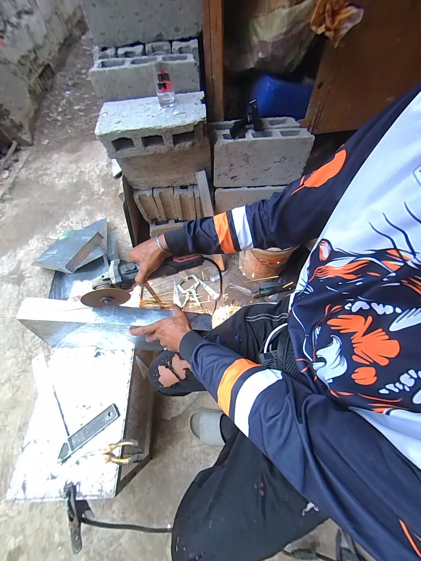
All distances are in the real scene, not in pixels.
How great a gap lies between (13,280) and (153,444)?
1.242 m

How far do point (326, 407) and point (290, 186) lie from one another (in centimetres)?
34.4

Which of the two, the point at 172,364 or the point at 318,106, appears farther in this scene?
the point at 318,106

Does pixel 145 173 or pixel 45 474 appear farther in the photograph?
pixel 145 173

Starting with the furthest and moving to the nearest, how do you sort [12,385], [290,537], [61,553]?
[12,385]
[61,553]
[290,537]

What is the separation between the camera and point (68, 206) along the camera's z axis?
1.515m

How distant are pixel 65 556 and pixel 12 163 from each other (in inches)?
103.57

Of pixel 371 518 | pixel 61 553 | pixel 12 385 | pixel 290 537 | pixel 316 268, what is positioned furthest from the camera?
pixel 12 385

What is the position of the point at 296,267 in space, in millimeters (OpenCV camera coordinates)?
(488, -75, 1113)

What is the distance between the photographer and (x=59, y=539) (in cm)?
69.7

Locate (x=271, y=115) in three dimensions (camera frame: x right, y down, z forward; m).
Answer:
(0.278, -0.745, 0.887)

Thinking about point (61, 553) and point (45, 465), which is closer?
point (45, 465)

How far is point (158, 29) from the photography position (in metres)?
0.729

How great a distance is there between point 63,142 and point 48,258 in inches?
63.52

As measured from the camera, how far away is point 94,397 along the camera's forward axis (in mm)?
628

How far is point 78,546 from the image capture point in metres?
0.506

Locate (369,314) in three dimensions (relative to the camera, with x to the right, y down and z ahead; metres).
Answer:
(0.167, 0.036, 0.205)

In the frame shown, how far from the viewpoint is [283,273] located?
3.685 ft

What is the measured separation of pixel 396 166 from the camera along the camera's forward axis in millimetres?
187

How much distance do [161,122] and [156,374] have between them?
2.647 feet

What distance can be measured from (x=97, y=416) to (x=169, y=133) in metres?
0.965

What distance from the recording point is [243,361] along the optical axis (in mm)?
359

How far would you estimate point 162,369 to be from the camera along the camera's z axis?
18.38 inches
